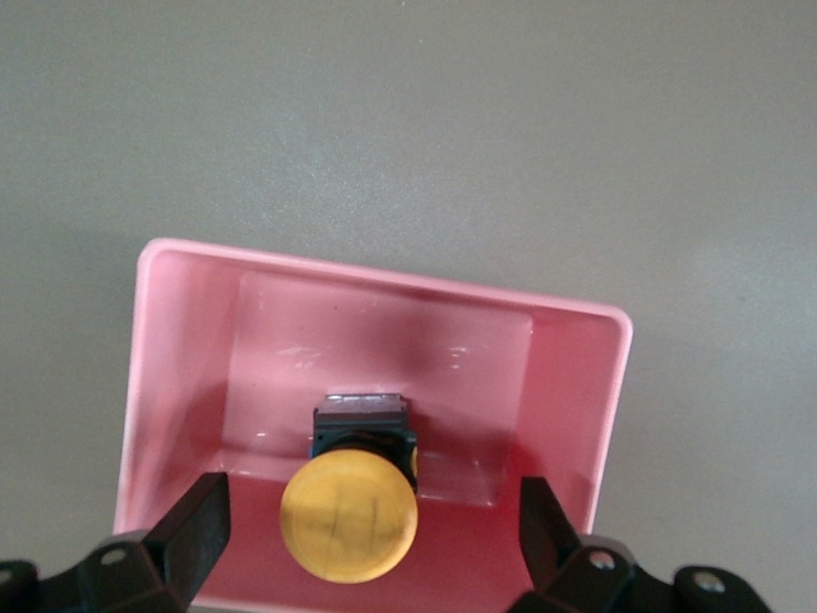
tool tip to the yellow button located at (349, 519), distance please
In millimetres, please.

I estimate 27 mm.

